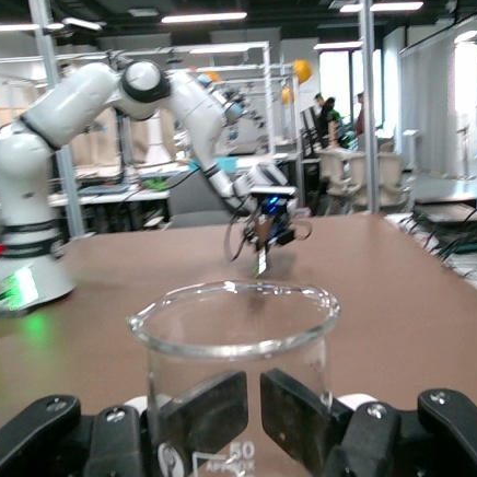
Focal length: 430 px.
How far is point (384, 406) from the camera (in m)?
0.113
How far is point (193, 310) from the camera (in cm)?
12.1
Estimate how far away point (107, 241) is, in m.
1.571
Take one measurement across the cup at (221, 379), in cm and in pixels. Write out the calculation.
Real span ≈ 4.3 cm
Edges: (148, 379), (327, 379)
Apparent span = 327 - 148 = 179 px
